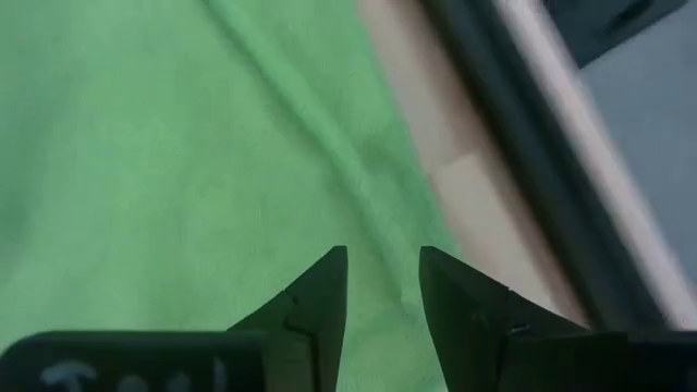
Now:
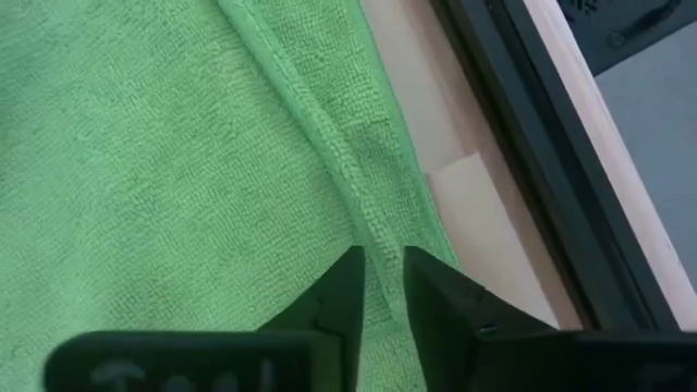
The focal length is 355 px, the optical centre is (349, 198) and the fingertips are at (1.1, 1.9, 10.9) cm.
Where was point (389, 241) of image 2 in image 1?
[399, 240]
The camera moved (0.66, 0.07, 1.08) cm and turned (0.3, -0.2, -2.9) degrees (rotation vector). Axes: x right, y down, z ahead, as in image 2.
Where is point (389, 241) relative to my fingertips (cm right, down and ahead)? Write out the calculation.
Match in image 1: (399, 240)
Lens distortion: small
With the camera's turn undone = (399, 240) rotated by (-0.3, 0.2, 2.9) degrees = (398, 244)
Disparity in x = 398 - 389 = 9 px, too small to triangulate
Estimated depth ≈ 13.1 cm
Right of the camera = (x - centre x) · depth / focal length = (389 - 349) · 13.1 / 355 = 1.5 cm
Down from the camera = (y - centre y) · depth / focal length = (241 - 198) · 13.1 / 355 = 1.6 cm
From the fingertips = (right, down, depth) - fingertips = (1.5, 1.6, 13.1) - (1.1, 1.9, 10.9) = (0.4, -0.3, 2.2) cm
Between the fingers? no
